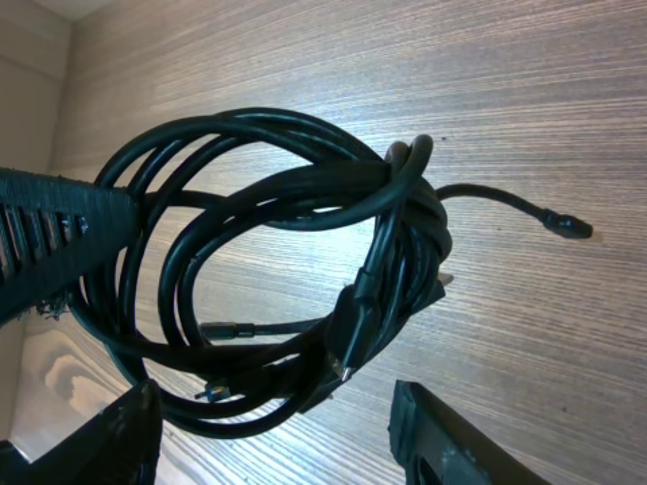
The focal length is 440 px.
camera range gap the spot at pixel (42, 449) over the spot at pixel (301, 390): 52.3 cm
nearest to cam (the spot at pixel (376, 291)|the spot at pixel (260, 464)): the spot at pixel (376, 291)
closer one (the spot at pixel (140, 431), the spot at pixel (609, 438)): the spot at pixel (140, 431)
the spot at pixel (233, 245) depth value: 46.7 cm
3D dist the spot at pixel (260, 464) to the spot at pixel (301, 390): 31.3 cm
